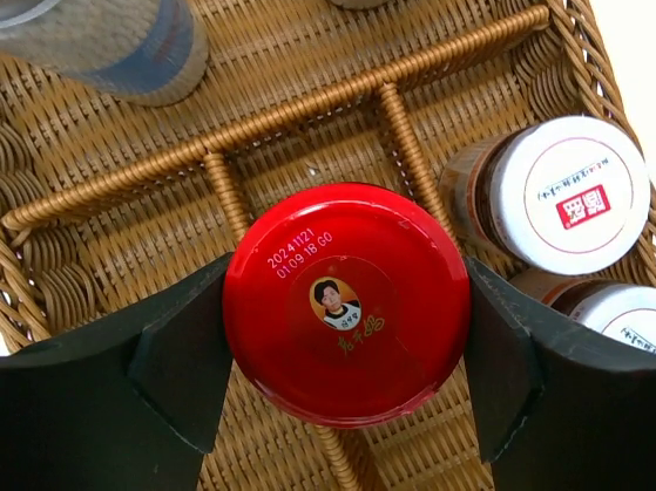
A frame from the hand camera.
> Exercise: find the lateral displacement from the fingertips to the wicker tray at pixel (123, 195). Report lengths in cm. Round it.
11 centimetres to the left
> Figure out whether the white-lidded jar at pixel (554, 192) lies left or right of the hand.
right
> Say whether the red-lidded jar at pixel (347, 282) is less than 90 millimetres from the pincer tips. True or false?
true
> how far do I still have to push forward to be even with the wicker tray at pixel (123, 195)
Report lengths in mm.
58 millimetres
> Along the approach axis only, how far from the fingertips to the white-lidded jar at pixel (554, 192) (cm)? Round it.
4 centimetres
